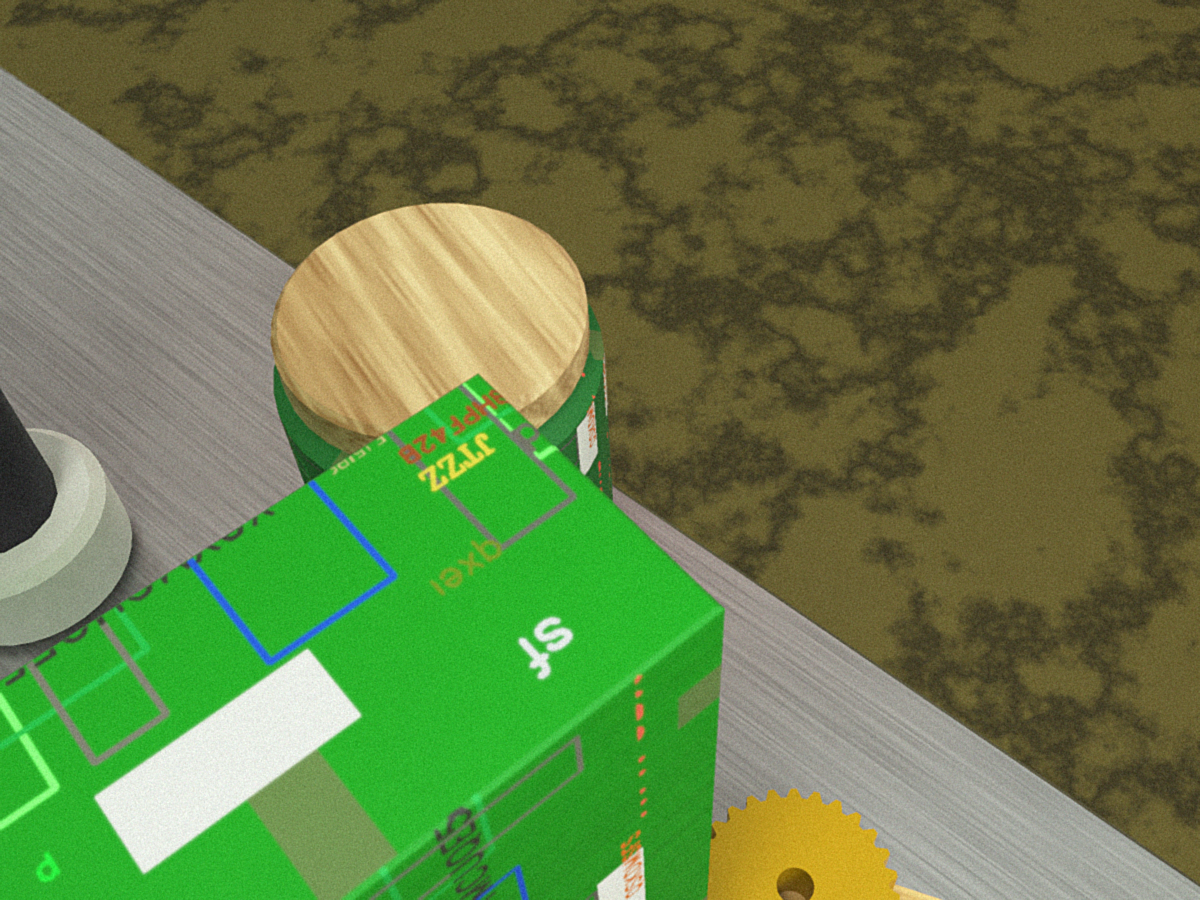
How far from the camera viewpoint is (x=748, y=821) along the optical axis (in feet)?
1.26

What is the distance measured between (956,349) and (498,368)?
3.921ft

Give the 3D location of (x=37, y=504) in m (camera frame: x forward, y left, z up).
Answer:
(0.430, 0.176, -0.017)

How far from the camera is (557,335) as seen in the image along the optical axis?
34.2 cm

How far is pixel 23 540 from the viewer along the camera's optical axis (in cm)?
43.2

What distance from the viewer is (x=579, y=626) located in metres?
0.20

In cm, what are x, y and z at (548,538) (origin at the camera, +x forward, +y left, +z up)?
(20.7, 0.8, -1.3)

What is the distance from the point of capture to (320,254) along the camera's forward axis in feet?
1.19

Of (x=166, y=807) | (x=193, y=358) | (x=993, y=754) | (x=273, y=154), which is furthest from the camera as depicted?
(x=273, y=154)

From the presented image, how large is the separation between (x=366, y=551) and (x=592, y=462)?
16.9 cm

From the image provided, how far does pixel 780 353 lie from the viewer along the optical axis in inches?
57.69

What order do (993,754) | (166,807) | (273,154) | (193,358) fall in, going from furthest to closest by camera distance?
(273,154) → (193,358) → (993,754) → (166,807)

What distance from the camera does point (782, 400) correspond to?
1427 mm

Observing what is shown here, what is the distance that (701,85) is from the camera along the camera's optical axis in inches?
68.34

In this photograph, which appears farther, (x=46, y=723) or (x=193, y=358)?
(x=193, y=358)

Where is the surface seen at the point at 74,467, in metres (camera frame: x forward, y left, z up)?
(0.449, 0.172, -0.006)

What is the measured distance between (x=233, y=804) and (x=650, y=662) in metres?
0.06

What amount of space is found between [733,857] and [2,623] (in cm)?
24.0

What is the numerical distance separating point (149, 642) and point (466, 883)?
0.189 ft

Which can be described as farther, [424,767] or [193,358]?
[193,358]

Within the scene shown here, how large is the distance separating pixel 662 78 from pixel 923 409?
602mm

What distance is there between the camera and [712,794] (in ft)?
0.83
